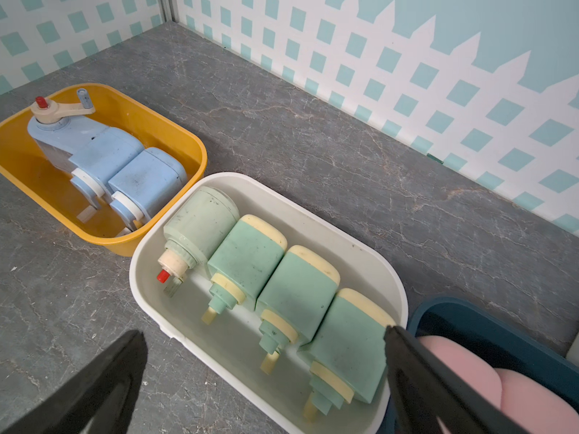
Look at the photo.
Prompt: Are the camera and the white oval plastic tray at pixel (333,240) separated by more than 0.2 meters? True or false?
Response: True.

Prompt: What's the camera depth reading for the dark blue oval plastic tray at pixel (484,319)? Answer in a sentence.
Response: The distance from the camera to the dark blue oval plastic tray at pixel (484,319) is 0.248 meters.

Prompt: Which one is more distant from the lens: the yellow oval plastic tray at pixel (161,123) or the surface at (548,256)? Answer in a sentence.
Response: Between the surface at (548,256) and the yellow oval plastic tray at pixel (161,123), the one that lies farther from the camera is the surface at (548,256).

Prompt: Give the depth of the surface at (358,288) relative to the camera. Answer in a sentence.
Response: From the look of it, the surface at (358,288) is 0.291 meters from the camera.

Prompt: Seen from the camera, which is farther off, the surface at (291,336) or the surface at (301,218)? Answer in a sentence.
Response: Between the surface at (291,336) and the surface at (301,218), the one lying at greater depth is the surface at (301,218).

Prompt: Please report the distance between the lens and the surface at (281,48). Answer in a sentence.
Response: The camera is separated from the surface at (281,48) by 0.494 meters.

